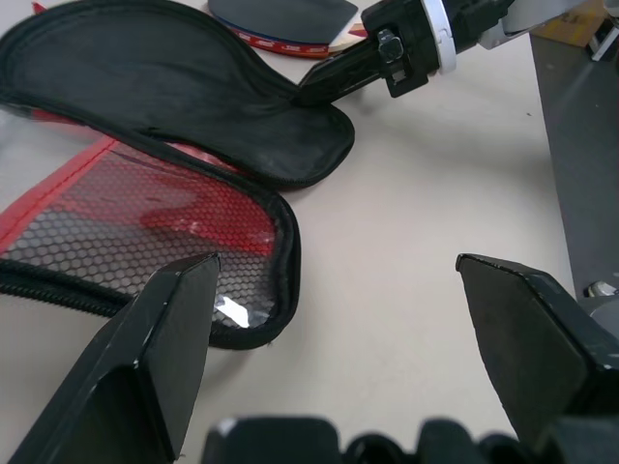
Prompt: Estimate the distance from the camera to the surface at column 466, row 186.
Response: 28 cm

Prompt: Estimate the camera's range to the surface at column 348, row 171.
Response: 27 cm

Prompt: Checking: how far is the surface at column 460, row 194 from my camera right now?
Response: 27 cm

